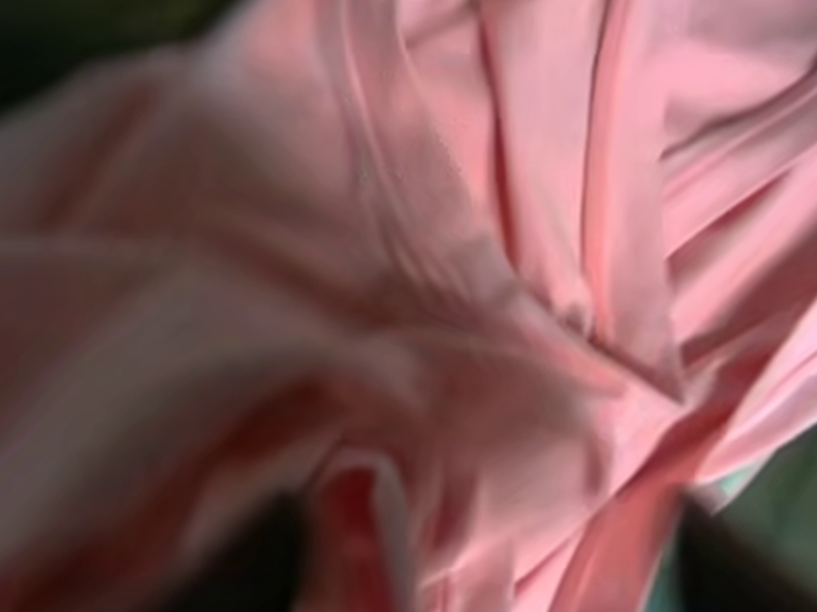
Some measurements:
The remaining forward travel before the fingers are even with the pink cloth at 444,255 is 73 mm.
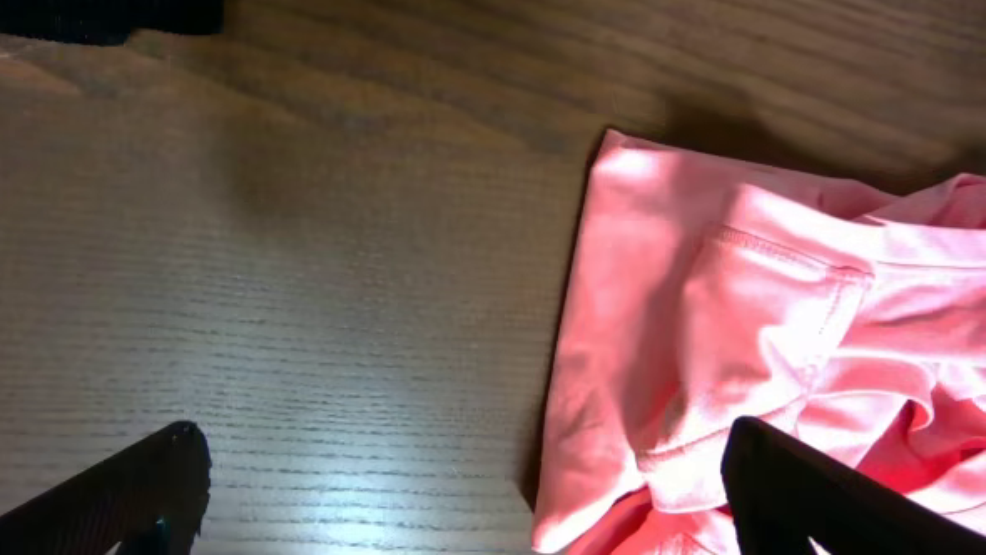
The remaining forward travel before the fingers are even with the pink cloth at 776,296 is 77 mm.
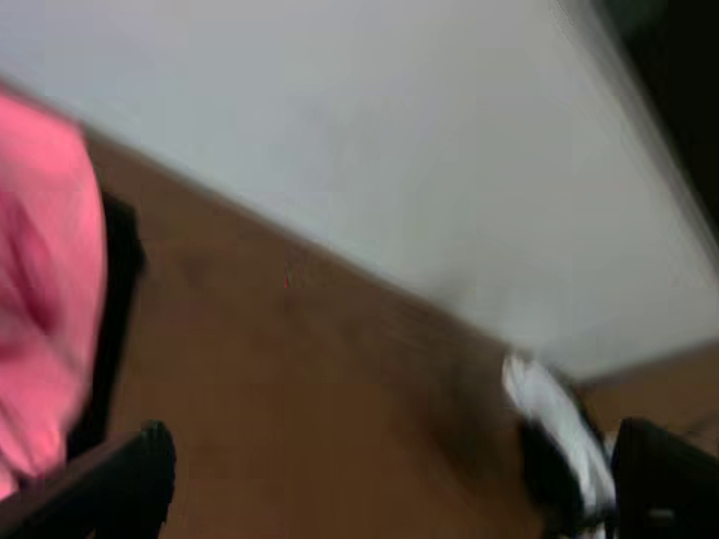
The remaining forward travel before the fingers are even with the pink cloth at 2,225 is 161 mm.
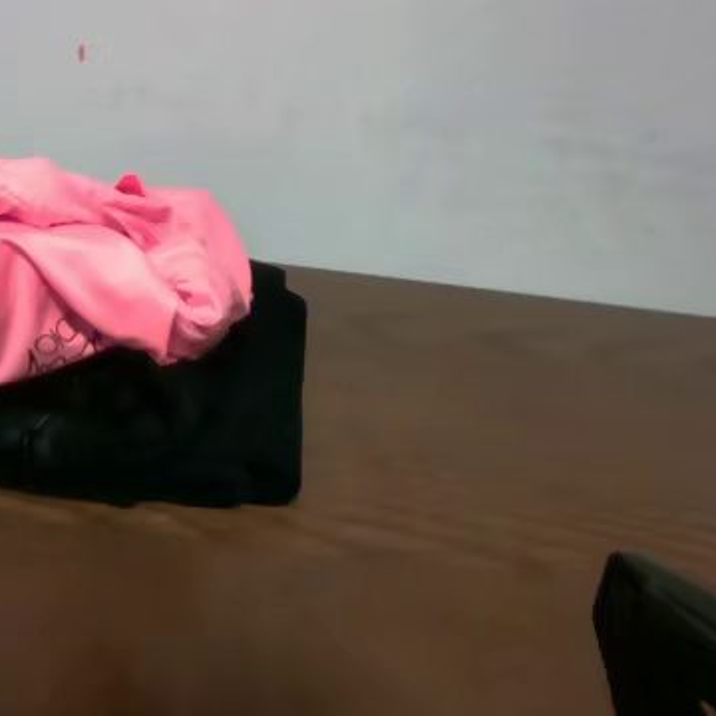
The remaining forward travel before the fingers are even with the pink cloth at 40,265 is 198 mm.
